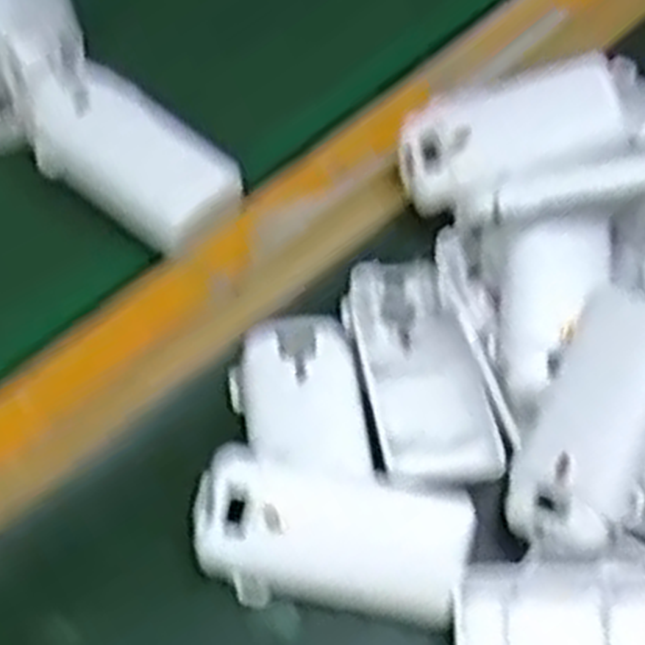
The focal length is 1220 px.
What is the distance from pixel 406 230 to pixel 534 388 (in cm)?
10.3

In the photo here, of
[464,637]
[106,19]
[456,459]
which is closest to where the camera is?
[464,637]

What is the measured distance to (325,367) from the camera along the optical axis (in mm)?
470

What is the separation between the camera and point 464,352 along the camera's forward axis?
474 millimetres

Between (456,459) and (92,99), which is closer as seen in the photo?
(456,459)

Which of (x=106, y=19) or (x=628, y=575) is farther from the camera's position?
(x=106, y=19)

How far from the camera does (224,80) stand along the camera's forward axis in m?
0.647

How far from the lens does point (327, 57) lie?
2.057 ft

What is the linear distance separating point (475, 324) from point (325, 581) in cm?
11.9

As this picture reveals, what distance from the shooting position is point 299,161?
1.820ft

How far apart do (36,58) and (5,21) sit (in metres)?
0.021

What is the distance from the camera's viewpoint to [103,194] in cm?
53.0

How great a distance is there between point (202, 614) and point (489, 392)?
0.134m

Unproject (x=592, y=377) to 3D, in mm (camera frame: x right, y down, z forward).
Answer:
(98, 20, 436)

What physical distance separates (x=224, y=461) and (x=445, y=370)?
0.096m

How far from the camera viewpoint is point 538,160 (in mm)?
504

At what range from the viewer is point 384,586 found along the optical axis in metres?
0.416

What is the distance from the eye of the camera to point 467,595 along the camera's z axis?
1.338ft

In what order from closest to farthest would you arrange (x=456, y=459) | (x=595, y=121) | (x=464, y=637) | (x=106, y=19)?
(x=464, y=637) → (x=456, y=459) → (x=595, y=121) → (x=106, y=19)

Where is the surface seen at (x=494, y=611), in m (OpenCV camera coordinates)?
(0.058, 0.097, 0.404)

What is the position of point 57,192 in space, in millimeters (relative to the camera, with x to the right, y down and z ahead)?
(-113, -55, 536)

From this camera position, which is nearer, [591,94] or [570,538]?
[570,538]

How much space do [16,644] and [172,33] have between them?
351mm
